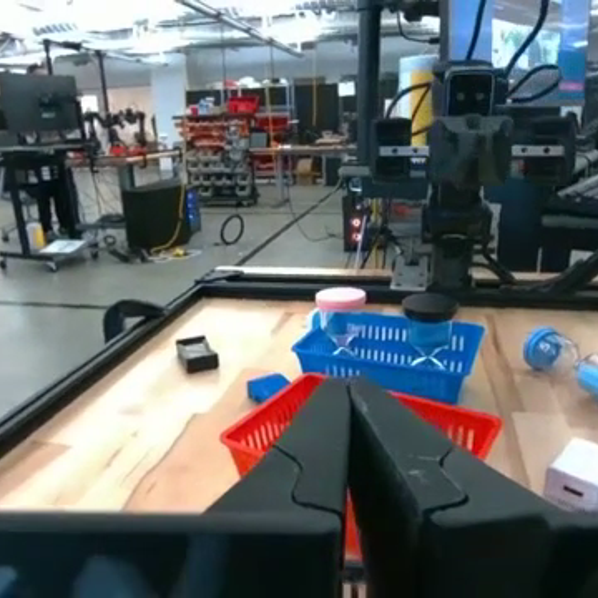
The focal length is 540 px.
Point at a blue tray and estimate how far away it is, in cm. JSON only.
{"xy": [442, 382], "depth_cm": 43.0}
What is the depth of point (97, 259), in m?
4.413
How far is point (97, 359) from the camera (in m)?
0.571
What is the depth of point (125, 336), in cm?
63.0
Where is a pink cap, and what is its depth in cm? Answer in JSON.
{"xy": [343, 298], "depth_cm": 46.4}
